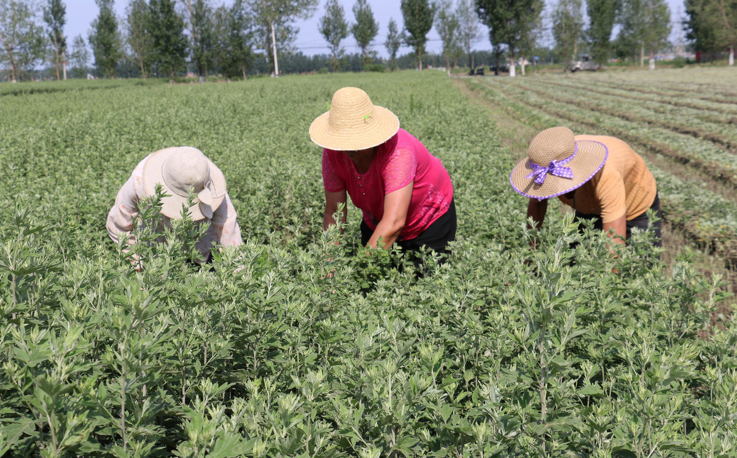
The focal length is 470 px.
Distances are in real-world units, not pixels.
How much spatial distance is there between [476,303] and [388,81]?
102ft

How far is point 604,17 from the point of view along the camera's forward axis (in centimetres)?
6266

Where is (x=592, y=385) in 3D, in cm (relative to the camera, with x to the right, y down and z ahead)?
(89, 62, 186)

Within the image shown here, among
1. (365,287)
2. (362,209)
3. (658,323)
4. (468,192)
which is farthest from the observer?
(468,192)

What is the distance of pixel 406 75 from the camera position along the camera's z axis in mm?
42062

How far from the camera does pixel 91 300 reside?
1616 millimetres

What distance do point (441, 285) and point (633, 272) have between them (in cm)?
152

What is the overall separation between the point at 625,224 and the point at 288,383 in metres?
2.94

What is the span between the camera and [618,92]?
2650 centimetres

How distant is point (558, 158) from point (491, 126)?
972 cm

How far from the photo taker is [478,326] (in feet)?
6.37

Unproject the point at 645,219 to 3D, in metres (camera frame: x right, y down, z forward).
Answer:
(2.40, -0.08, 4.02)

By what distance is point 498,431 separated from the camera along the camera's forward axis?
1.46 metres

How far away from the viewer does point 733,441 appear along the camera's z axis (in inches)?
58.7

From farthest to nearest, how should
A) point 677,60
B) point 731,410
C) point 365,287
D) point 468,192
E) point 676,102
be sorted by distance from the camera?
1. point 677,60
2. point 676,102
3. point 468,192
4. point 365,287
5. point 731,410

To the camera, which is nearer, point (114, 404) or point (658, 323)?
point (114, 404)

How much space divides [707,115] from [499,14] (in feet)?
143

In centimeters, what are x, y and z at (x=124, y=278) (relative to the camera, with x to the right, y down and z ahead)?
(-79, 16, 151)

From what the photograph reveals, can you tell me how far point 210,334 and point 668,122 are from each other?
17.1 m

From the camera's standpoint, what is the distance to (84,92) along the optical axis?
2355 centimetres

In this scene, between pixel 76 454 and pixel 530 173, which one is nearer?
pixel 76 454

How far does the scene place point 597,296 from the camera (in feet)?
7.91
